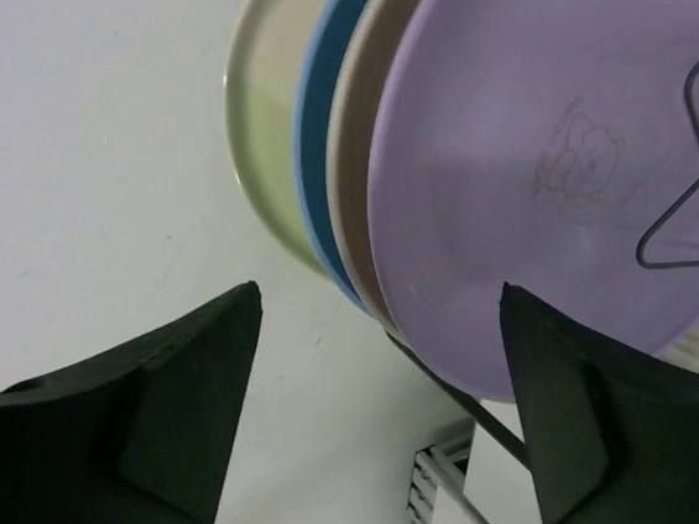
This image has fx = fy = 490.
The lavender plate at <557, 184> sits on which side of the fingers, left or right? right
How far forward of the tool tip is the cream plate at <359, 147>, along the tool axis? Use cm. 2.9
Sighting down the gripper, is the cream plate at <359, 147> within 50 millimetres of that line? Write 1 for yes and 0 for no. 1
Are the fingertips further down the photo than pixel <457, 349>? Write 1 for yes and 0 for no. 0
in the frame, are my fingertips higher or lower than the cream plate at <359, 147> lower
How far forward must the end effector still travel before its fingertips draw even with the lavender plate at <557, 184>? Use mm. 48
